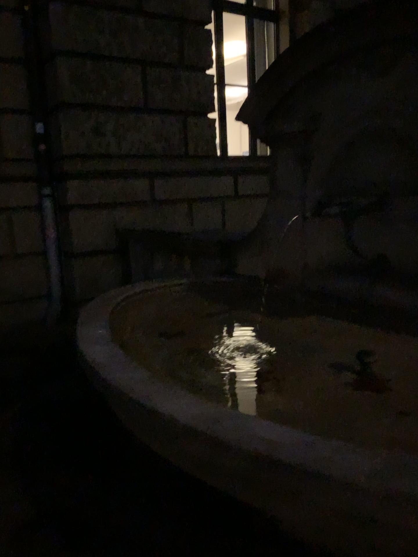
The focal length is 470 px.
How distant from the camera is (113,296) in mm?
2920

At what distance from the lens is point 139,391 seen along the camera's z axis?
5.01 feet

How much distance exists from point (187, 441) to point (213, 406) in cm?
13

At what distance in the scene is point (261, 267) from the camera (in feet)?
10.4

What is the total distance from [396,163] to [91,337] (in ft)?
5.63

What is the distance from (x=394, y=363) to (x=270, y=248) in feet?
3.43

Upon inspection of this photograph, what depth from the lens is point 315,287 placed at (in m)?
2.79

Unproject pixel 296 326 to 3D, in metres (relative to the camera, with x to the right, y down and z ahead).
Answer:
(0.56, 0.34, 2.94)

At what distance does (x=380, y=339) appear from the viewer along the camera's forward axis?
8.35 ft

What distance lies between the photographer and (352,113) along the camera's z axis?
2.44 metres

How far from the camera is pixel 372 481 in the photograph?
1045 mm

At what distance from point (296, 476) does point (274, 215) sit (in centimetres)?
204

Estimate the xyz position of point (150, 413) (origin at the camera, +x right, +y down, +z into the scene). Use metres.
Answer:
(-0.19, 0.46, 1.53)

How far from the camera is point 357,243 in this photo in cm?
259

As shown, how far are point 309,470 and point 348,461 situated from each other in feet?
0.31

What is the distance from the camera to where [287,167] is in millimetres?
2818

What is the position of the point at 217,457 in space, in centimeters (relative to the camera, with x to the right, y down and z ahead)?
(3, 52, 131)
